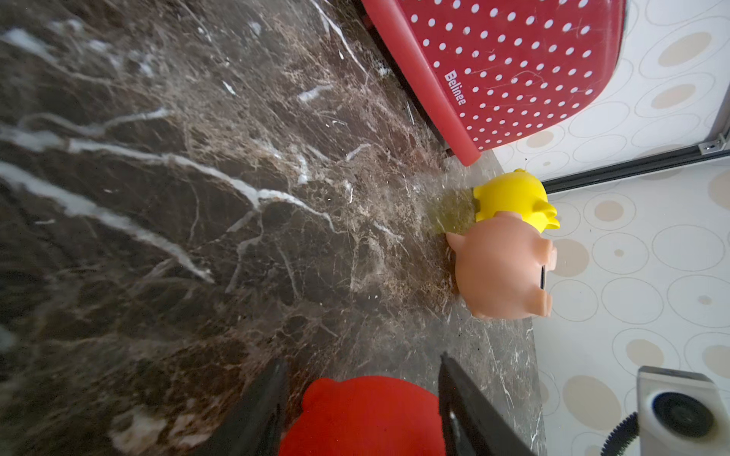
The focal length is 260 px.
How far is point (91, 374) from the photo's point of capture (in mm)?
88

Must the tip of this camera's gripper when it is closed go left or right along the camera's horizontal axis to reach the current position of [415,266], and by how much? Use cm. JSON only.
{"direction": "right", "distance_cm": 5.6}

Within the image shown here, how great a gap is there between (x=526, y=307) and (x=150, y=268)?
1.016 ft

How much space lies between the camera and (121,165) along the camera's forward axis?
0.336 ft

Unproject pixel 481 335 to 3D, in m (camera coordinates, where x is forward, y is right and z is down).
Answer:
(0.382, 0.180, 0.151)

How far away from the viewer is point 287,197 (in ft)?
0.53

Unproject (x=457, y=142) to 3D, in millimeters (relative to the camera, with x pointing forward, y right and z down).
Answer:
(350, 132, -109)

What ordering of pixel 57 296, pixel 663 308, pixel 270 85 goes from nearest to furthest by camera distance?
pixel 57 296, pixel 270 85, pixel 663 308

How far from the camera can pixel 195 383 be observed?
110 millimetres

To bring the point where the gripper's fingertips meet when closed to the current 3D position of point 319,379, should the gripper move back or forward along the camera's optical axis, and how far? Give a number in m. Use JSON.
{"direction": "forward", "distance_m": 0.060}

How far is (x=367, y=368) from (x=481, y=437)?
0.460ft

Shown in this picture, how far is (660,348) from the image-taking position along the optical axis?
572mm

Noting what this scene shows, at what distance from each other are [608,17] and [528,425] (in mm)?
620

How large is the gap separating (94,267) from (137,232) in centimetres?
1.7

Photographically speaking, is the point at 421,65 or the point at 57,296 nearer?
the point at 57,296

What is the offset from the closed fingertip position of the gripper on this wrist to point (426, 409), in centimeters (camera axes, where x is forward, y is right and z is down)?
(1.2, 2.7, 2.1)

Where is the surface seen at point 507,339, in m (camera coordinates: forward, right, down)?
(0.482, 0.276, 0.198)

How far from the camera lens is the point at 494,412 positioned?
6.8 centimetres

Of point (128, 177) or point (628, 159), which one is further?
point (628, 159)

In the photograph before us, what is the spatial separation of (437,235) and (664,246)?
70.7 cm

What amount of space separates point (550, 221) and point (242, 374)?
0.46 m

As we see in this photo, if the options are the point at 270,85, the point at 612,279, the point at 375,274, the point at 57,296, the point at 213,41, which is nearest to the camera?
the point at 57,296

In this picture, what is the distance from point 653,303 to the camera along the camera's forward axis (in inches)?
23.61

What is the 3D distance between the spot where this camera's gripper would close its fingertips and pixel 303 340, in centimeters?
6.9

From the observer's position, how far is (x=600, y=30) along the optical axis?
229 millimetres

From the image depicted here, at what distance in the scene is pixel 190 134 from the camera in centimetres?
12.3

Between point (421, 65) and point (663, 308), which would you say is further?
point (663, 308)
